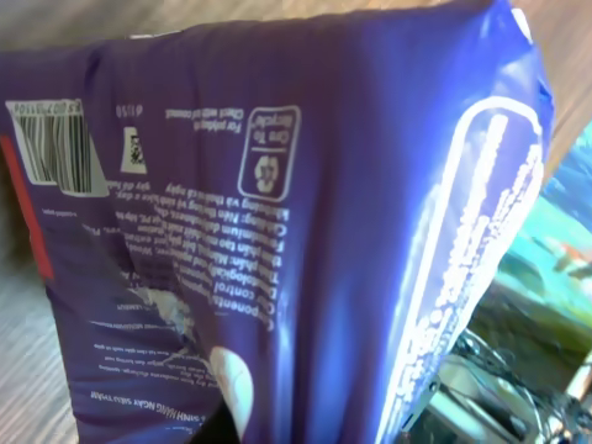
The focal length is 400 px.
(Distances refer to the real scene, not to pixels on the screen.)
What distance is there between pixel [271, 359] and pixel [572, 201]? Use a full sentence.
The straight-line distance between pixel [271, 359] and pixel [572, 201] is 157 cm.
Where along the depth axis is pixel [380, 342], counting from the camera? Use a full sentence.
Along the camera's viewing axis, pixel [380, 342] is 7 cm out.
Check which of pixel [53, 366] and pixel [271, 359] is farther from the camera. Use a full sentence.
Between pixel [271, 359] and pixel [53, 366], the one that lies farther from the camera is pixel [53, 366].
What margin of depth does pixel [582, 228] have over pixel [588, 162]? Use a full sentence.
From the viewpoint, pixel [582, 228] is farther than pixel [588, 162] by approximately 23 cm.
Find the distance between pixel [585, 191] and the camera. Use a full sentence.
Judging by eye, pixel [585, 191] is 125 cm from the camera.
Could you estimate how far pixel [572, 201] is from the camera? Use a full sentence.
Measured from the camera, pixel [572, 201] is 133 cm away.
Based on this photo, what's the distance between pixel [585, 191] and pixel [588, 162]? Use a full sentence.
From pixel [585, 191] to pixel [588, 162] it is 14 cm.
